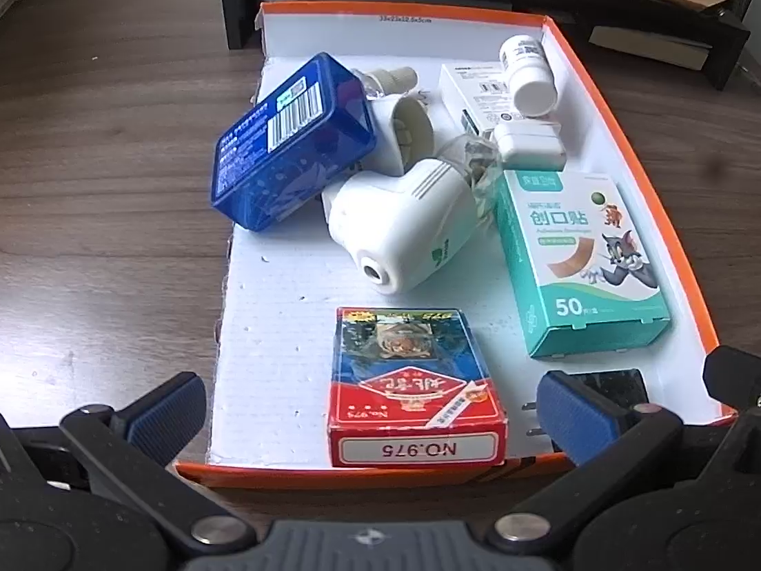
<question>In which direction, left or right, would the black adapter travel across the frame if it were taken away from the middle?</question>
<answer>right</answer>
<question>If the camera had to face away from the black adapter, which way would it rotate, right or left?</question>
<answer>left</answer>
